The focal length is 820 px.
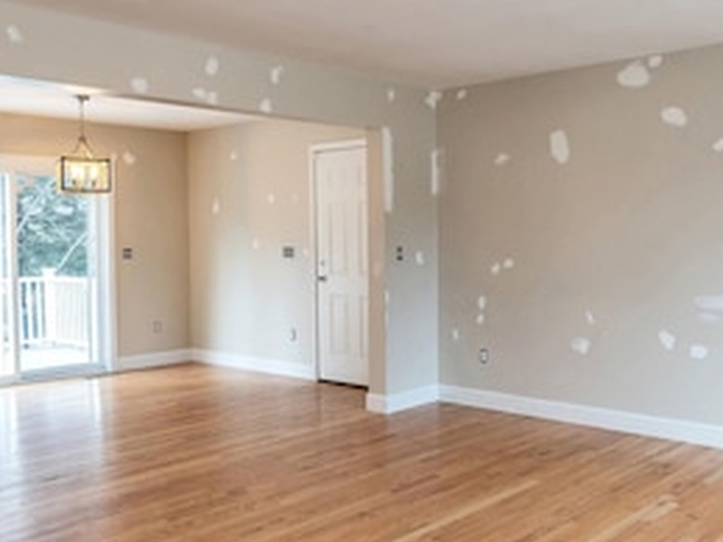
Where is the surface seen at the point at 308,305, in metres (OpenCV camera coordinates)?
(-0.48, 0.32, 7.68)

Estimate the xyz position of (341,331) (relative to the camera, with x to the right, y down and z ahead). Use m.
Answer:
(-0.16, 0.54, 7.40)

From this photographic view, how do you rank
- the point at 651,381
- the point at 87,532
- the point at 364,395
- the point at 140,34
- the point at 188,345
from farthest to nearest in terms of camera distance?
1. the point at 188,345
2. the point at 364,395
3. the point at 651,381
4. the point at 140,34
5. the point at 87,532

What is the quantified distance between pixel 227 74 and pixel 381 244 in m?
1.82

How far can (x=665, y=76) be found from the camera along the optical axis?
201 inches

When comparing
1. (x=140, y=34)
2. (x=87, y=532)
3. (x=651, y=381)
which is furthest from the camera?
(x=651, y=381)

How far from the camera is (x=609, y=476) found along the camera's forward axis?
14.6 ft

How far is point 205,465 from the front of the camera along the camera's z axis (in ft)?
15.8

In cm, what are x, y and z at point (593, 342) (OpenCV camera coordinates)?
(158, 48, 555)

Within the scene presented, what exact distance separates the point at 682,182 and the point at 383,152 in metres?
2.11

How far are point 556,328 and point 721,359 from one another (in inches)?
45.3

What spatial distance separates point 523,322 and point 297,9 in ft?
9.56

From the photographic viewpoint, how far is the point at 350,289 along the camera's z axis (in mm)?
7315

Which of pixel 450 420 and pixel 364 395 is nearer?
pixel 450 420

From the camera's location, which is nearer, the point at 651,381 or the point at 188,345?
the point at 651,381

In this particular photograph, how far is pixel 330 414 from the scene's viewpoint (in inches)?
241

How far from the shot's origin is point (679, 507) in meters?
3.93

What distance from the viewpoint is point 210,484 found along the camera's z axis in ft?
14.5

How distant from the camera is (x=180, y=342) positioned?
28.8 feet

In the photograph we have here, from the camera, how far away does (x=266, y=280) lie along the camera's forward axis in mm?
8064

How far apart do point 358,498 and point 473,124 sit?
3.14 metres

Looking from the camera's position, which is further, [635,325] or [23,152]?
[23,152]

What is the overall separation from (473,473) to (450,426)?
1107 millimetres
